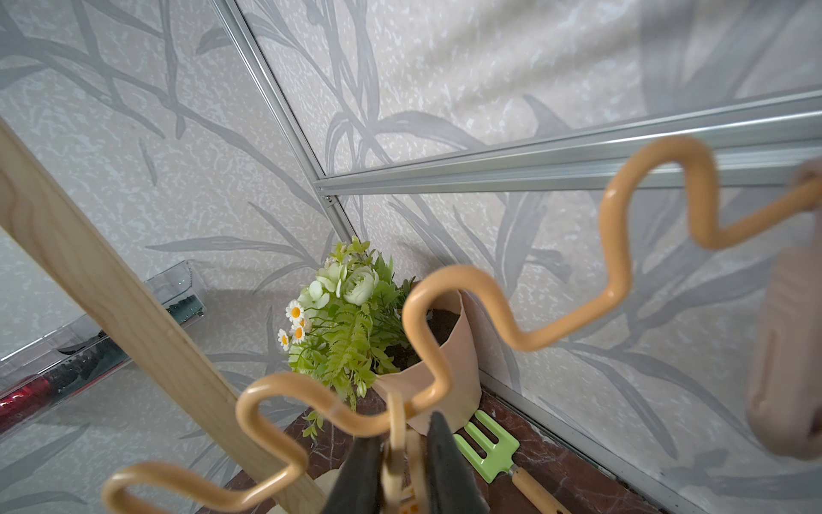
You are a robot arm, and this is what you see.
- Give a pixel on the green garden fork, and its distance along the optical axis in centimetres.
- (487, 447), 43.6 cm
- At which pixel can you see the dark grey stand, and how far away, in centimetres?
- I can't see the dark grey stand here.
